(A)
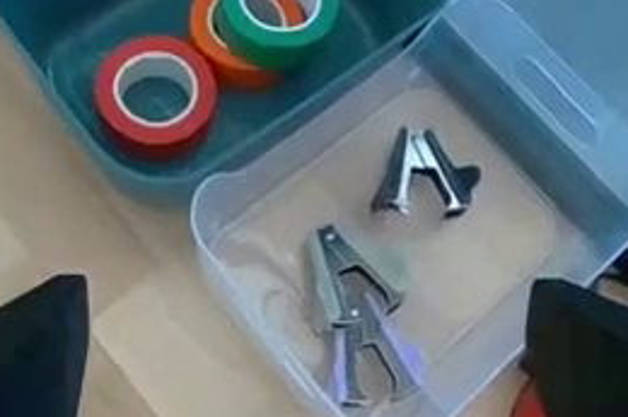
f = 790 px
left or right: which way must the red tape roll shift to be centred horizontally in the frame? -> right
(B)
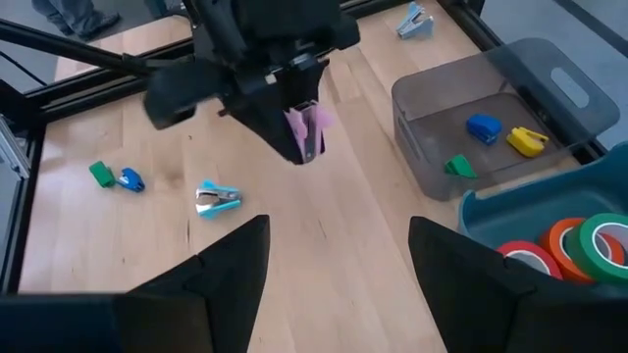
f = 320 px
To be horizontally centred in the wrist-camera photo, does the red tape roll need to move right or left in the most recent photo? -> left
